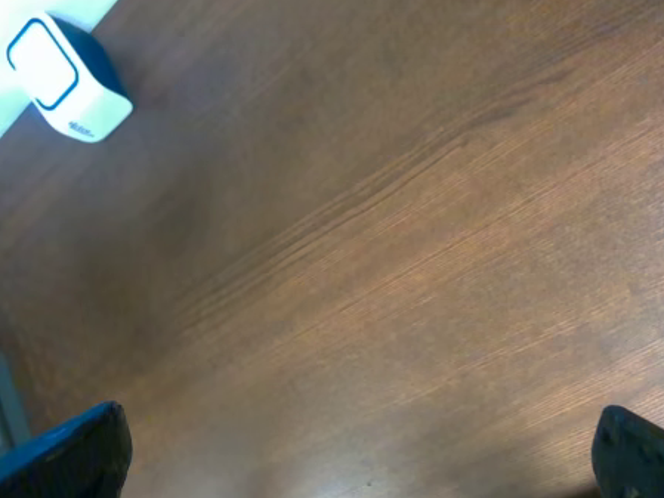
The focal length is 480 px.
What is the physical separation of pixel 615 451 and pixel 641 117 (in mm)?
367

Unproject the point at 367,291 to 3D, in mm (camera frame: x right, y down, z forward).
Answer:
(35, 42, 468)

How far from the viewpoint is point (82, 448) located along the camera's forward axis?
3.20 inches

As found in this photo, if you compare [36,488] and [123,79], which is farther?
[123,79]

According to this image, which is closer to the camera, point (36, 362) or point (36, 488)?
point (36, 488)

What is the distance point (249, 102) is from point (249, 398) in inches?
12.82

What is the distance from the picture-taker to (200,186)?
1.855 ft

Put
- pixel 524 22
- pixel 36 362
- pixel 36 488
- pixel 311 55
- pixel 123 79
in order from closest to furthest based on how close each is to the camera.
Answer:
pixel 36 488
pixel 524 22
pixel 311 55
pixel 123 79
pixel 36 362

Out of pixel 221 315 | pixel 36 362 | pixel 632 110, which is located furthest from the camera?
pixel 36 362

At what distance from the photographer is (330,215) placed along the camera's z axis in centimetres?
48.7

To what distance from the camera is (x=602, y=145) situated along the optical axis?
376mm

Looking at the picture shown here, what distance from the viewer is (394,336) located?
0.46 meters

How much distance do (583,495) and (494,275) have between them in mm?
194

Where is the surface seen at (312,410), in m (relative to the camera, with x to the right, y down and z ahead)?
(-0.019, 0.166, 0.495)

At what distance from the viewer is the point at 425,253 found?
1.449ft

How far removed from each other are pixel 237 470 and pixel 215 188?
0.32m

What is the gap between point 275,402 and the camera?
51.5cm

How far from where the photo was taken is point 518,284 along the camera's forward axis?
1.326ft

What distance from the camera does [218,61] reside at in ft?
1.83

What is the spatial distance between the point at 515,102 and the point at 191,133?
14.30 inches

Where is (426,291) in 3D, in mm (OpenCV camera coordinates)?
(88, 40, 440)

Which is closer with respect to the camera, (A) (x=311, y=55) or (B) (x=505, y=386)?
(B) (x=505, y=386)

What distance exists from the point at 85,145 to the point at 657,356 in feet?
2.27
